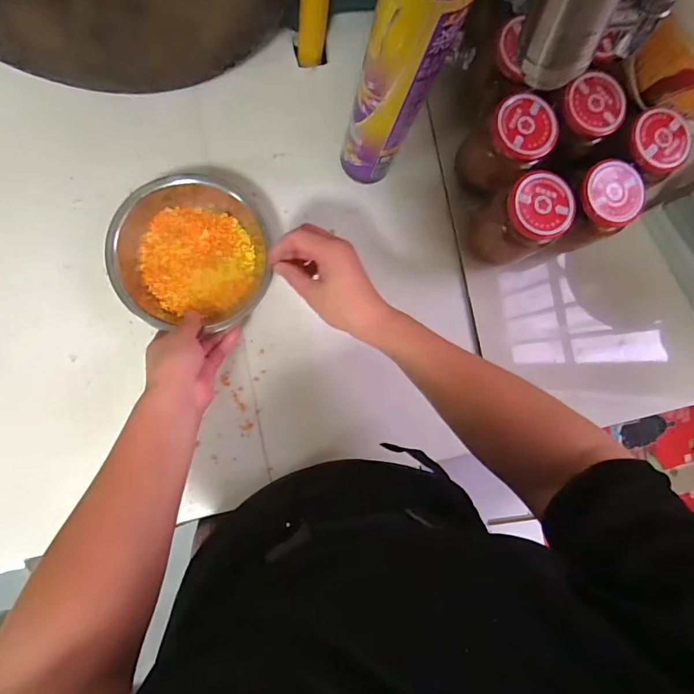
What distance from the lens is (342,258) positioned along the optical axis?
1.334ft

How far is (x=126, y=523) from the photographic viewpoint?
11.93 inches

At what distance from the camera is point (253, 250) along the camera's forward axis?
0.519 metres

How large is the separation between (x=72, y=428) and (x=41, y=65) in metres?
0.390

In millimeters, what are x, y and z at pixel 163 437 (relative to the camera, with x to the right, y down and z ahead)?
(-148, 73, 355)

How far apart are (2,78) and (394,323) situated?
1.744 feet

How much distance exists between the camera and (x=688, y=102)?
0.499 meters

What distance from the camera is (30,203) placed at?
507mm

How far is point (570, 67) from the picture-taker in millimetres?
336

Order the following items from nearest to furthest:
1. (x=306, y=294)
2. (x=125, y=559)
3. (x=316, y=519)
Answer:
1. (x=125, y=559)
2. (x=316, y=519)
3. (x=306, y=294)

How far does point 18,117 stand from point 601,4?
1.950 ft

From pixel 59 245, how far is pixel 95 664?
0.435 metres

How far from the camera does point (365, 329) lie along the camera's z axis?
15.71 inches

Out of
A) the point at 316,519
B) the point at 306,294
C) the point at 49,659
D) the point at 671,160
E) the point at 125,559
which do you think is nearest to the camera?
the point at 49,659

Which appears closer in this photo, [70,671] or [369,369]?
[70,671]

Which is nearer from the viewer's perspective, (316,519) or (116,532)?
(116,532)

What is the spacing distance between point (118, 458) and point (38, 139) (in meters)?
0.419

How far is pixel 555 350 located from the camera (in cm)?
176.3

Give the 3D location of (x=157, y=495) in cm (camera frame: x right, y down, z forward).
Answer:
(-14.1, 11.1, 32.6)

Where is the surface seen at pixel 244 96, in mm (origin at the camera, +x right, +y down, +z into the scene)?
(-127, -311, 544)

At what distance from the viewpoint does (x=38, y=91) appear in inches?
20.10

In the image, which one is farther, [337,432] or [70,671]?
[337,432]

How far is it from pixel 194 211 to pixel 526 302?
5.492ft
